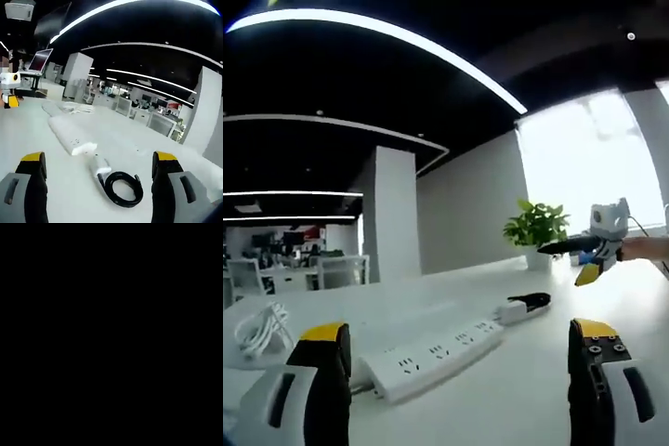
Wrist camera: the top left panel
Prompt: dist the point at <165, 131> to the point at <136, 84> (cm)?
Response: 452.6 centimeters

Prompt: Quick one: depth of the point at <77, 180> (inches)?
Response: 6.4 inches

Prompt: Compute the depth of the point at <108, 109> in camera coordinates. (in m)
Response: 1.145 meters

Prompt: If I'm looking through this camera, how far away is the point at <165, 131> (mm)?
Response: 1397 millimeters

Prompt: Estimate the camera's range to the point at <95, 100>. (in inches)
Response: 139.2 inches

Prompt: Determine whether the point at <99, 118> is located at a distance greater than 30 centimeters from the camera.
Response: Yep

